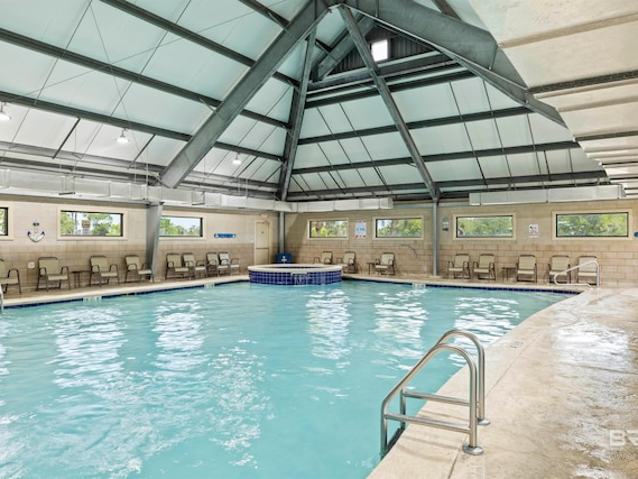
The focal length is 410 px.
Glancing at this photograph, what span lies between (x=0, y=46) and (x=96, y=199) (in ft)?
14.6

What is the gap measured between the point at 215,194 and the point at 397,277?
6056mm

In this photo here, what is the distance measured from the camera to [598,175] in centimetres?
1055

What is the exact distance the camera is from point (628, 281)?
1040 centimetres

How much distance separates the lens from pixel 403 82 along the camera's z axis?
9.51m

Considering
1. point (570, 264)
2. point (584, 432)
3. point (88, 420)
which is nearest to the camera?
point (584, 432)

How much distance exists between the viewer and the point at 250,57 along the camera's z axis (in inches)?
347

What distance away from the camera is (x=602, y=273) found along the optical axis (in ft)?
35.1

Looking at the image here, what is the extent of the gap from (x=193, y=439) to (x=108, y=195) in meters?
7.57

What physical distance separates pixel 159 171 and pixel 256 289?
13.8 feet

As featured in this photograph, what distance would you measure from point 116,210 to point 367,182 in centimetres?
769

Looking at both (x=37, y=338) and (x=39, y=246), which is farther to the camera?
(x=39, y=246)

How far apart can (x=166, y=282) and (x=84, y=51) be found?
6532 millimetres

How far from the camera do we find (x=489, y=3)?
5.35ft

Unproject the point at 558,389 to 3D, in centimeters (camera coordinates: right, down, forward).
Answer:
(188, 118, 322)

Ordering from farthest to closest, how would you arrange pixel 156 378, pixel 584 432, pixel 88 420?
pixel 156 378 > pixel 88 420 > pixel 584 432

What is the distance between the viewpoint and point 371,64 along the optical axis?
8976 millimetres

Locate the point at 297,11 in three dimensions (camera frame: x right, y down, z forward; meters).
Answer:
(-0.42, -4.47, 8.16)

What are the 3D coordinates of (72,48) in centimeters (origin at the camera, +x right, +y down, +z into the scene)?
(-420, -325, 714)

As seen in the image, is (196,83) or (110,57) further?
(196,83)

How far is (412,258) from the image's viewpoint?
13782mm

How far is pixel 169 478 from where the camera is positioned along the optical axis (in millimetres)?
2543
